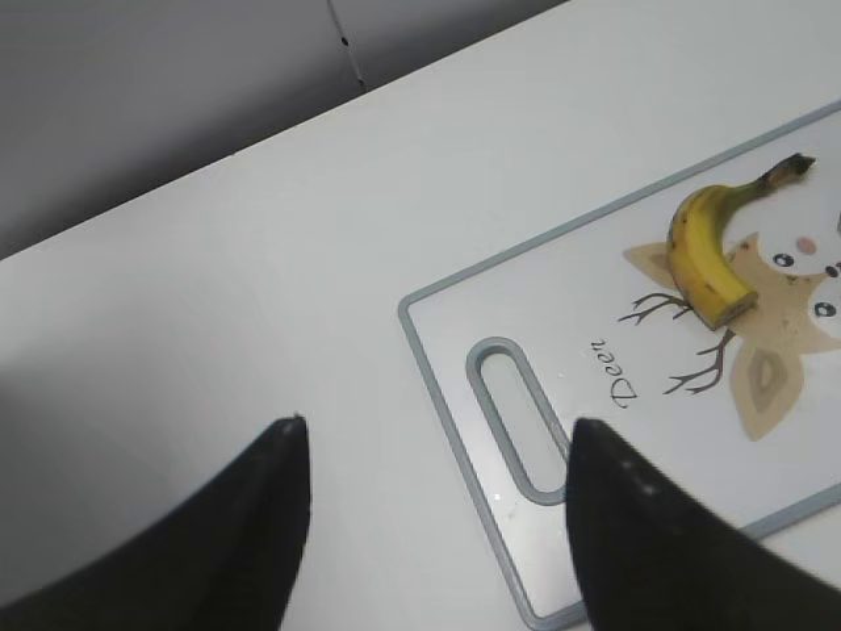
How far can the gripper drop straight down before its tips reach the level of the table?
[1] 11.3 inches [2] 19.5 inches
1
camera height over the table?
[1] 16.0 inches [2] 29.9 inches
1
